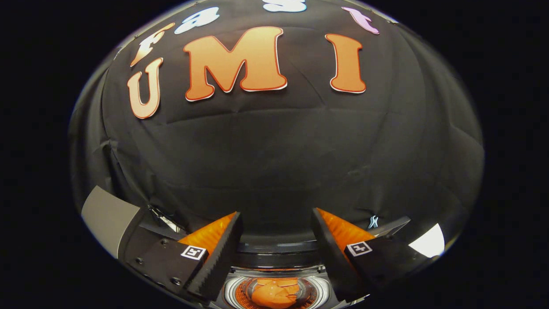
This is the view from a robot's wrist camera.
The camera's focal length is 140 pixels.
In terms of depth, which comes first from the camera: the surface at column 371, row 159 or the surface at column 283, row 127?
The surface at column 283, row 127.
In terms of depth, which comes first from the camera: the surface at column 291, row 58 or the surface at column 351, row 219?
The surface at column 291, row 58.
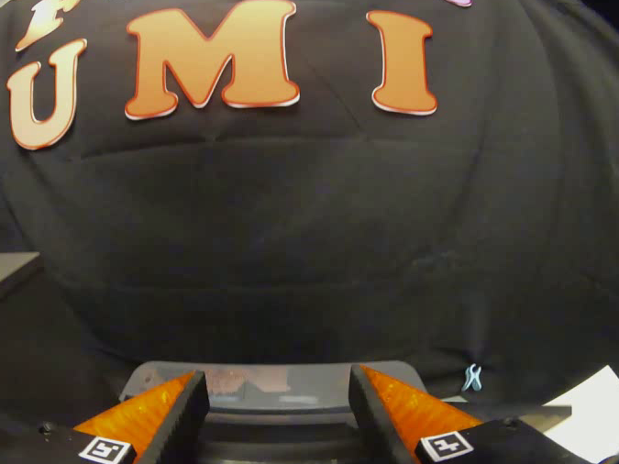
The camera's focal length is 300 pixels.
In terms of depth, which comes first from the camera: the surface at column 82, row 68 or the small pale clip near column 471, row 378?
The surface at column 82, row 68.
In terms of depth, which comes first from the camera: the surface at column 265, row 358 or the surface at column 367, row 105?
The surface at column 367, row 105.
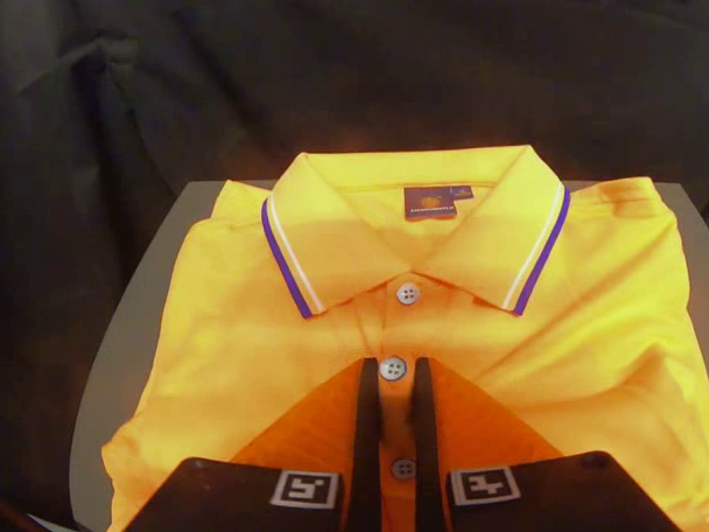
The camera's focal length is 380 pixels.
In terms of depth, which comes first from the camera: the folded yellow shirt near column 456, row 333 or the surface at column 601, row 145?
The folded yellow shirt near column 456, row 333.
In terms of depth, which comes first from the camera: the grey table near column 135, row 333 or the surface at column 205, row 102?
The grey table near column 135, row 333.
